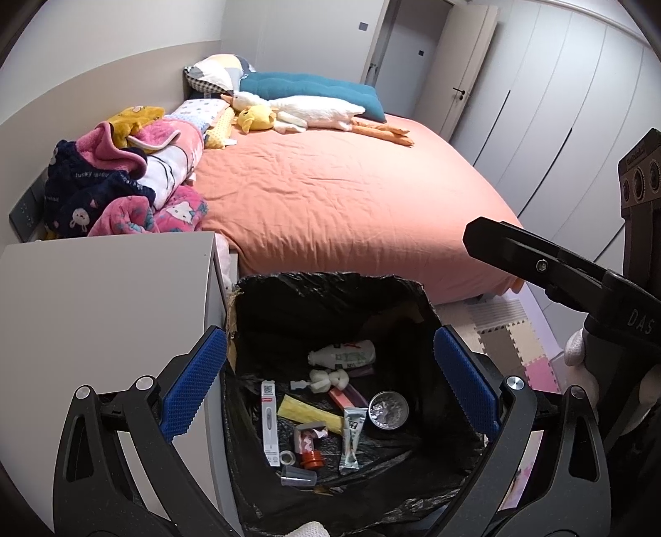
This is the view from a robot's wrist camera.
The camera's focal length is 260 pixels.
I'd like the distance from the camera to the point at [512, 121]. Spell it out.
Answer:
One hundred forty-five centimetres
I'd like the distance from the camera to the point at [444, 136]. Spell it out.
Answer:
Two hundred twenty-three centimetres
I'd like the distance from the camera to the point at [270, 112]. Spell it out.
Answer:
One hundred thirteen centimetres
I'd like the distance from the camera to the point at [290, 86]. Spell it out.
Answer:
One hundred thirty-five centimetres
I'd like the distance from the camera to the point at [382, 144]. Spell it out.
Answer:
One hundred thirty-one centimetres
I'd like the distance from the camera to the point at [395, 65]. Spell it out.
Answer:
Two hundred ninety-two centimetres
I'd like the distance from the camera to the point at [292, 406]. Spell it out.
Answer:
Forty-four centimetres
